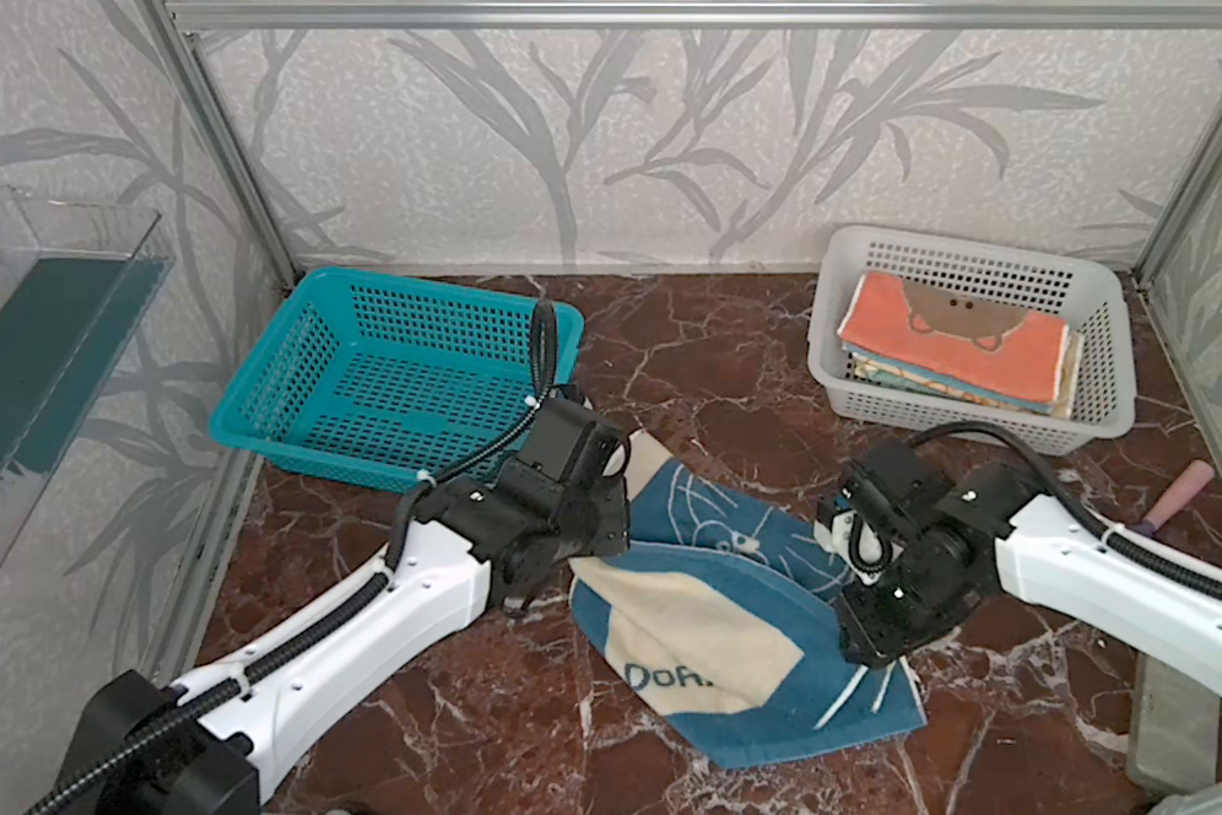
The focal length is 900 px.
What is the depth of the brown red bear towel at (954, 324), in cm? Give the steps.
Edge pixels: (840, 287), (1067, 360)
Physical span ≈ 27.9 cm
Span in pixels = √((1067 − 840)² + (360 − 287)²) = 238 px
Distance from the camera = focal length × physical span ÷ span in pixels = 900 × 27.9 ÷ 238 = 105.5 cm
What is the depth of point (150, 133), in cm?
98.4
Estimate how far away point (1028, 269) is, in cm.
113.0
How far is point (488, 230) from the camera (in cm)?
124.1
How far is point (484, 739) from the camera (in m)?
0.858
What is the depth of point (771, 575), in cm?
90.1
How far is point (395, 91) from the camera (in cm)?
107.9
